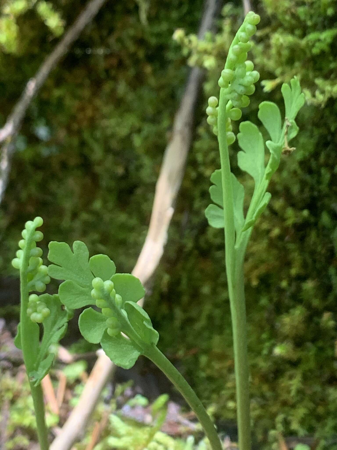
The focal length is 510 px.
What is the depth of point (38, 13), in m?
0.113
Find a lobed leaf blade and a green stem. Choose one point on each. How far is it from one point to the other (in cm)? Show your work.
Lobed leaf blade: pixel (251, 151), depth ≈ 7.5 cm
Green stem: pixel (236, 282), depth ≈ 7.2 cm
Offset across the image ≈ 1.9 cm
Depth offset = 7.5 - 7.2 = 0.3 cm
Total distance = sqrt(offset across the image^2 + depth offset^2) = sqrt(1.9^2 + 0.3^2) = 1.9 cm
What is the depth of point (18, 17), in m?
0.112
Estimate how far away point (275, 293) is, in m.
0.103
